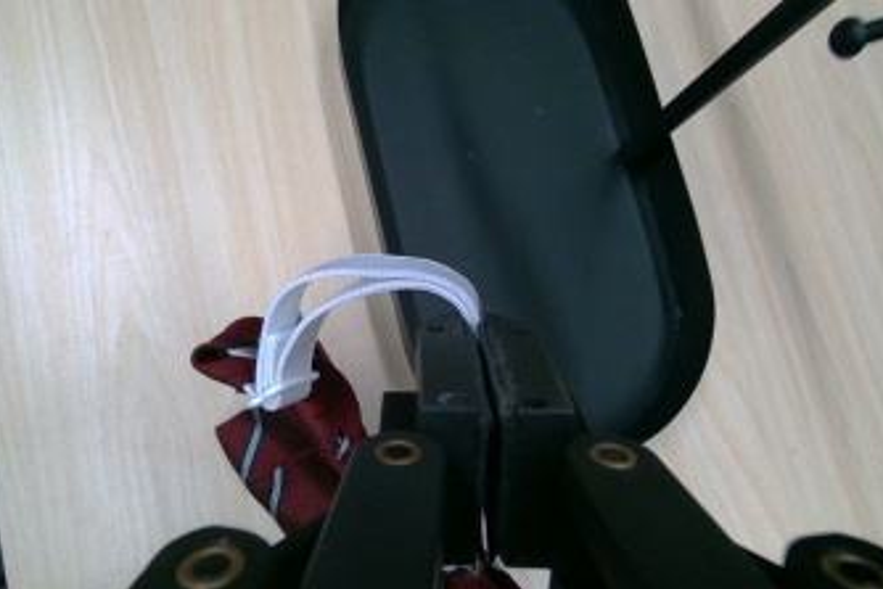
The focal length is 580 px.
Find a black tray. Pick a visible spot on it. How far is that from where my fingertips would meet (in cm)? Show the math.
Where the fingertips would meet: pixel (459, 360), depth ≈ 11.2 cm
Black tray: pixel (503, 88), depth ≈ 31.3 cm
Ahead = object depth − fingertip depth = 31.3 − 11.2 = 20.1 cm
Right of the fingertips ≈ 4.1 cm
Down from the fingertips ≈ -13.4 cm
Distance = √(ahead² + right² + down²) = √(20.1² + 4.1² + (-13.4)²) = 24.5 cm
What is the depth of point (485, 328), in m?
0.11
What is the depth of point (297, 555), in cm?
6.4
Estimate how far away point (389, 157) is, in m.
0.30
